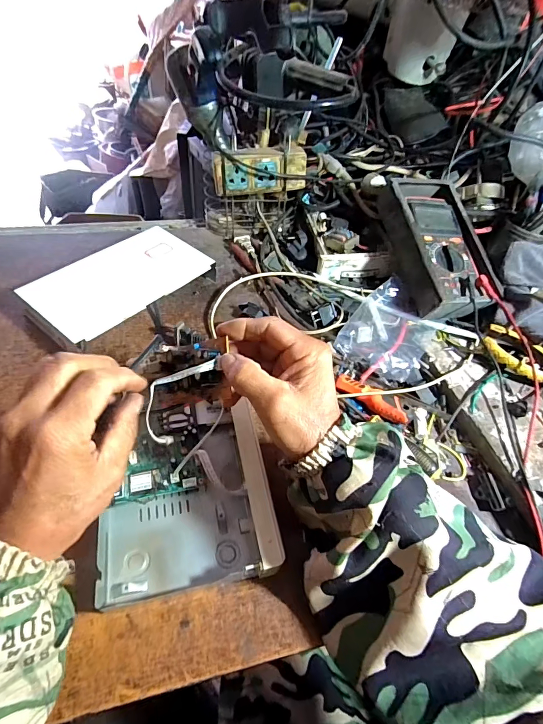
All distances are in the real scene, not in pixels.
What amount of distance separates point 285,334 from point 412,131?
692 millimetres

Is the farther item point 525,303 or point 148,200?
point 148,200

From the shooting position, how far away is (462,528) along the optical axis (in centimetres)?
28.6

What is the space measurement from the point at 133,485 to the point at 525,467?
395mm

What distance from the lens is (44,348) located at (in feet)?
1.514

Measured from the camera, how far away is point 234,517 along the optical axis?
355 mm

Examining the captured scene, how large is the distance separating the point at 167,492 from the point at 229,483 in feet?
0.196

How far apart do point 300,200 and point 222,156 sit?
0.164 m

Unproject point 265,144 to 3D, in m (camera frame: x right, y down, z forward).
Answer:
(-0.008, -0.321, 0.561)

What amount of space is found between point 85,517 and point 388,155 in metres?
0.744

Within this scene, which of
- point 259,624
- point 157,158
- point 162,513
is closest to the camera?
point 259,624

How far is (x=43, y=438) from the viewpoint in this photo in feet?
0.729

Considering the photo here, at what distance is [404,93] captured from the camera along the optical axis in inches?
29.83

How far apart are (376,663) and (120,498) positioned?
24.5 cm

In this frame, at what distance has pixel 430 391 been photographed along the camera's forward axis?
1.539 feet

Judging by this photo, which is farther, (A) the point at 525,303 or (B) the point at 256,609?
(A) the point at 525,303

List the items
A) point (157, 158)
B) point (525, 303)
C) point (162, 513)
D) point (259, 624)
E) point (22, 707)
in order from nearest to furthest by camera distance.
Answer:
point (22, 707)
point (259, 624)
point (162, 513)
point (525, 303)
point (157, 158)

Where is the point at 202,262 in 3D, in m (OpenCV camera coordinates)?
(-0.098, -0.140, 0.535)

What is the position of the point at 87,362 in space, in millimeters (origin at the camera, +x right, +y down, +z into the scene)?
(-128, 1, 265)

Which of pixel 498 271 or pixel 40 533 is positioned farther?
pixel 498 271

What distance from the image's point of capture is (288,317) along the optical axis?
0.529 metres

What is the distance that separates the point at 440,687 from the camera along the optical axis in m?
0.261

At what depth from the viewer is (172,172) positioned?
1.591 metres
